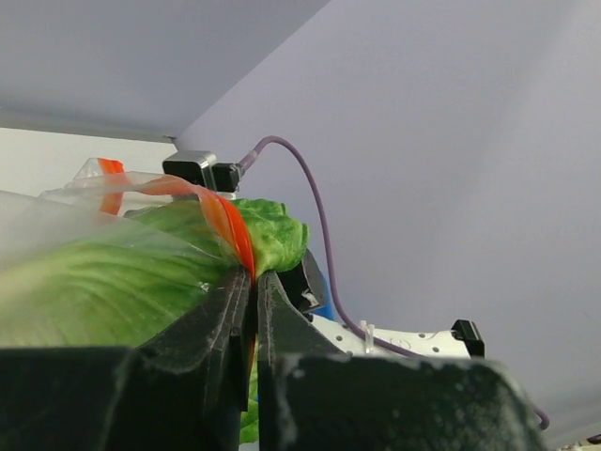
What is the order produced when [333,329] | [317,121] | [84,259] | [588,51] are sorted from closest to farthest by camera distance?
[84,259] < [333,329] < [588,51] < [317,121]

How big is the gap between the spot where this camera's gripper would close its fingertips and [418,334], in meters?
0.359

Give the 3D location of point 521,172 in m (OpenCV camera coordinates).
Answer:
(0.404, -0.097, 0.780)

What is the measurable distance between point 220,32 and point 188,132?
1.027 feet

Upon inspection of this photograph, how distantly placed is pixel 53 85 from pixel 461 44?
73.1 cm

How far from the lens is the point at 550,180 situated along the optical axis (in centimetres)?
76.6

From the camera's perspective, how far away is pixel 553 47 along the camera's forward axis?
0.744 metres

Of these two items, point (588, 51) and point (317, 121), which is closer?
point (588, 51)

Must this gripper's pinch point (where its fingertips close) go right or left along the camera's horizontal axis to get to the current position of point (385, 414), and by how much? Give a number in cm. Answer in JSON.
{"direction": "right", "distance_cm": 2.3}

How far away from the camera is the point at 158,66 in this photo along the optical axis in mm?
743

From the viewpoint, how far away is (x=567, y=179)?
75.8 centimetres

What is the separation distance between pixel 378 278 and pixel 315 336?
0.822m

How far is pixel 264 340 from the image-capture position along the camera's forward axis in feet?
0.272

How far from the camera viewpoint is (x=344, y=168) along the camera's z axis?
88.7 cm

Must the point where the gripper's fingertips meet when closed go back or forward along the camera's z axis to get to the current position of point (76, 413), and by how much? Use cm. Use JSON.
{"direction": "back", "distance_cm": 11.9}

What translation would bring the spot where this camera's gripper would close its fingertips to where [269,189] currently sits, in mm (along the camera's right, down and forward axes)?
(-59, -102, 802)

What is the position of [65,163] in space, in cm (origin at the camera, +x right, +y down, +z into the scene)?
(-39.7, -10.5, 65.5)

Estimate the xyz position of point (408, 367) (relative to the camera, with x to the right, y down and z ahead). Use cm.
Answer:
(0.9, 1.2, 3.4)

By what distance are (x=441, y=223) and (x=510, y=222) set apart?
4.72 inches

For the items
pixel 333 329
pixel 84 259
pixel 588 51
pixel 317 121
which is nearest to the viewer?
pixel 84 259

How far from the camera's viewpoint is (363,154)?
87.0 centimetres

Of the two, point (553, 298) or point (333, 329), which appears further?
point (553, 298)

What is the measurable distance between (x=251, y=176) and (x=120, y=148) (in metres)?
0.298

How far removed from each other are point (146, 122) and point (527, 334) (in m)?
0.895

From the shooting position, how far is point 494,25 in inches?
30.30

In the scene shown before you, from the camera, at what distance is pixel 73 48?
594 millimetres
